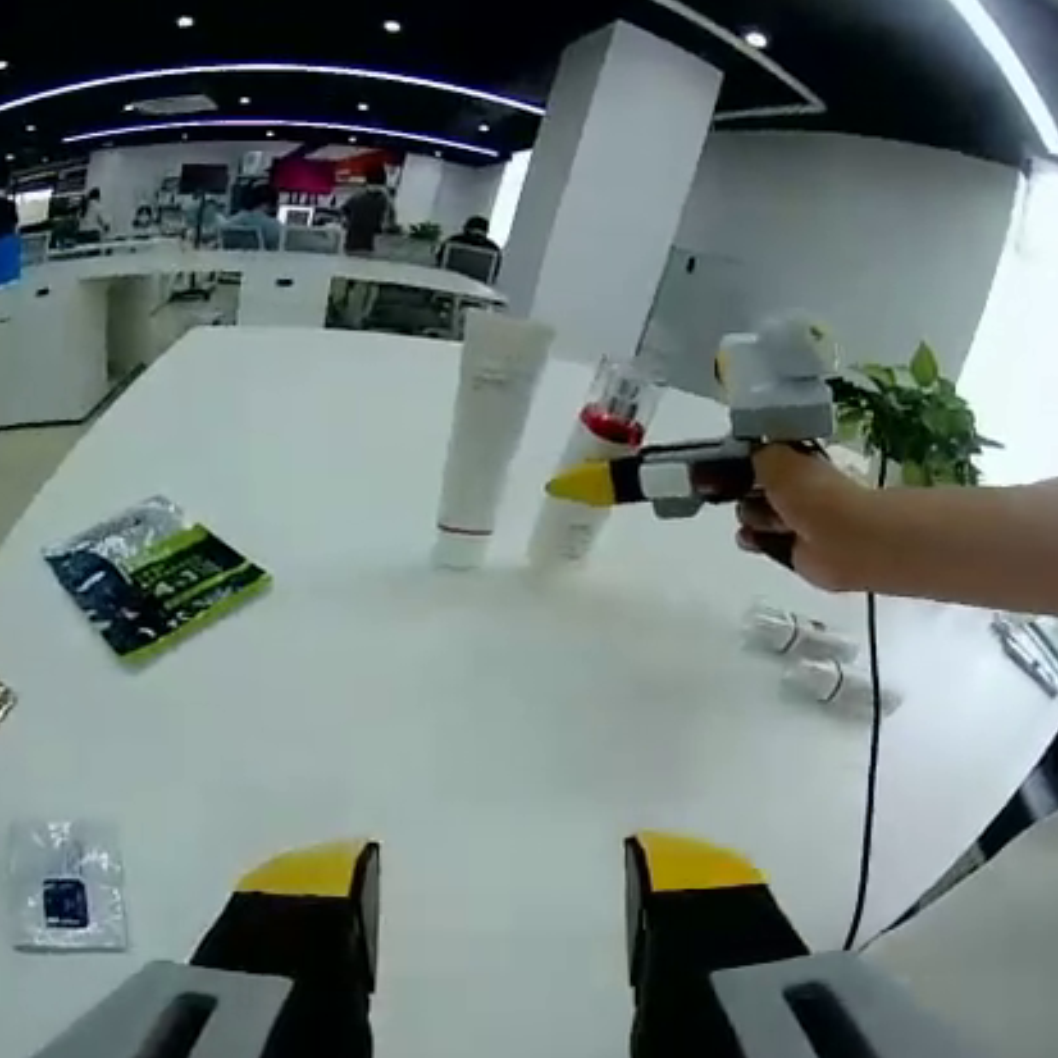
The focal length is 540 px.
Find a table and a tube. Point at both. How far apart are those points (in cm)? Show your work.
Table: at (418, 716), depth ≈ 28.5 cm
Tube: at (493, 436), depth ≈ 34.3 cm
Difference in the image plane ≈ 17.3 cm
Depth difference = 34.3 - 28.5 = 5.8 cm
Total distance = sqrt(difference in the image plane^2 + depth difference^2) = sqrt(17.3^2 + 5.8^2) = 18.2 cm
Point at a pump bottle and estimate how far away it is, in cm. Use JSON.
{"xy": [585, 449], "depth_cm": 33.9}
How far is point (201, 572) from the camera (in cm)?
32.5
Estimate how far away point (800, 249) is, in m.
2.235
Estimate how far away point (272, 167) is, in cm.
340.1
